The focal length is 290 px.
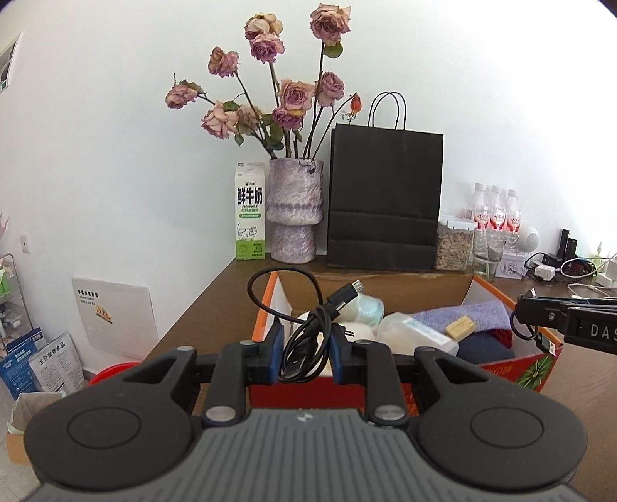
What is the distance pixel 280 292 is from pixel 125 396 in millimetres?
361

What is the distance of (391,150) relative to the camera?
610mm

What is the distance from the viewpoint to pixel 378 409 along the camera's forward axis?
6.1cm

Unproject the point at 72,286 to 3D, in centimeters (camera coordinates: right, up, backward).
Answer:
(-99.1, -12.0, -92.0)

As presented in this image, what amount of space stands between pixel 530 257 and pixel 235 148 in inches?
37.16

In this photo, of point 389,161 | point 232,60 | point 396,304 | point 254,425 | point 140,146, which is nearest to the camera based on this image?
point 254,425

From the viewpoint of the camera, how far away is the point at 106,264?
0.871 meters

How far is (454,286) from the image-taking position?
43.7 centimetres

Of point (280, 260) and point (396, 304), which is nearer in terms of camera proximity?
point (396, 304)

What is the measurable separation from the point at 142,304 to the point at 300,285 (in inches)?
29.47

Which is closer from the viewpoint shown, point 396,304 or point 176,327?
point 176,327

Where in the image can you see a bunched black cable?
(308, 344)

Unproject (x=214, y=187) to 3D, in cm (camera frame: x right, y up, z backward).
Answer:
(-25.7, 19.8, -76.7)

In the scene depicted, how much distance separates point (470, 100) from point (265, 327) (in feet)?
2.650

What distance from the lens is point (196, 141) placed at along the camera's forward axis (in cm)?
73.1

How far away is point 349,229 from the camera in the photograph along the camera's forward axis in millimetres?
658

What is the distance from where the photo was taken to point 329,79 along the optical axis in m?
0.504

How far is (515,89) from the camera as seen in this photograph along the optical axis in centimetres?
60.0
